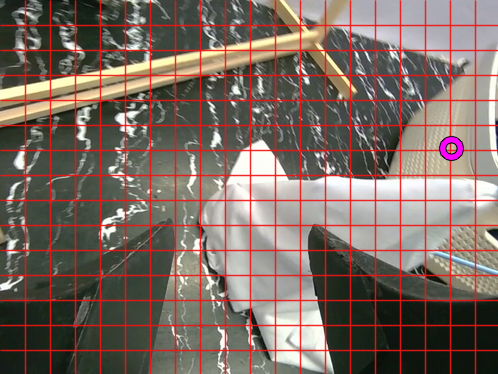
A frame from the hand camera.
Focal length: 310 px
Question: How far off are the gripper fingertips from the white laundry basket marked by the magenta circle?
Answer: Around 38.0 centimetres.

